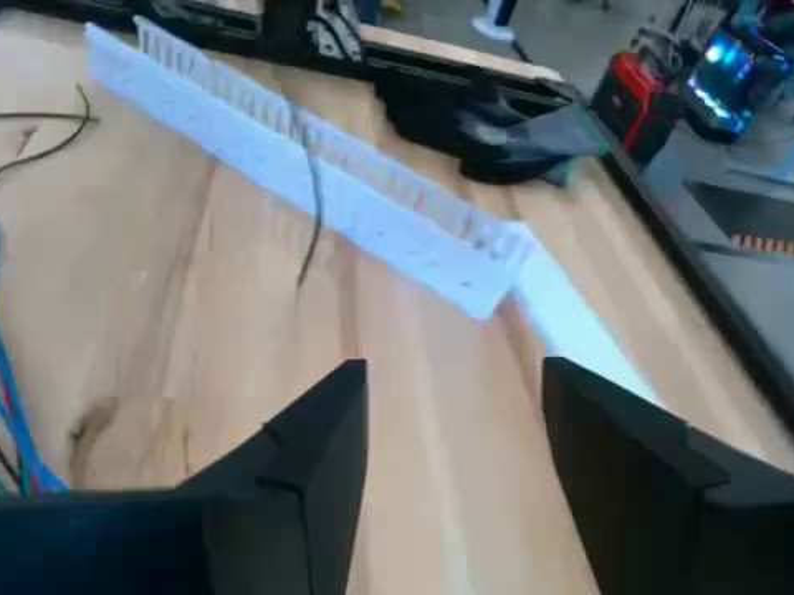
### How far is the white slotted plastic channel at <449, 245> beyond where the jaws currently end, along the gripper axis? Reply in plain English.
Looking down the gripper's axis, the fingertips are behind the white slotted plastic channel at <449, 245> by 25.1 cm.

